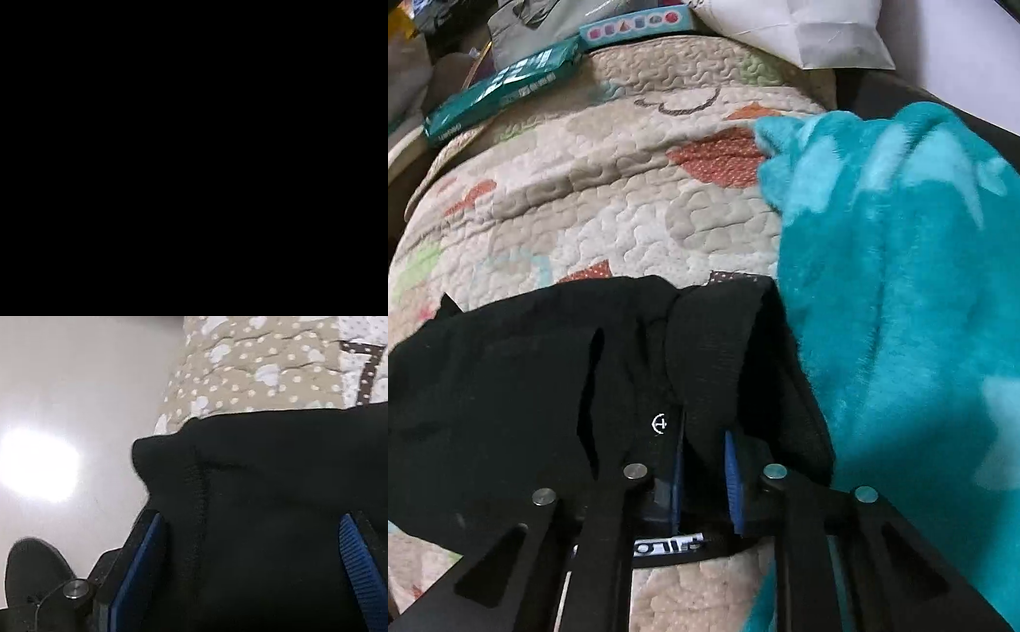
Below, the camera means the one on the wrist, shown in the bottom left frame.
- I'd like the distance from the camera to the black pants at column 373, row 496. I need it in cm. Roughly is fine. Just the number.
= 12
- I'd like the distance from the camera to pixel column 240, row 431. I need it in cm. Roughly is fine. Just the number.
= 14
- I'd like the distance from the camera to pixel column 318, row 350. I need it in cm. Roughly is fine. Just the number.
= 16
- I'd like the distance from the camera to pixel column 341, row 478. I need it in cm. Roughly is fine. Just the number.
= 13
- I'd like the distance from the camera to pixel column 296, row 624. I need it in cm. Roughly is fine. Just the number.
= 11
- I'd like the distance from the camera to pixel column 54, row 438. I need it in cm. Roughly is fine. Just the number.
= 47
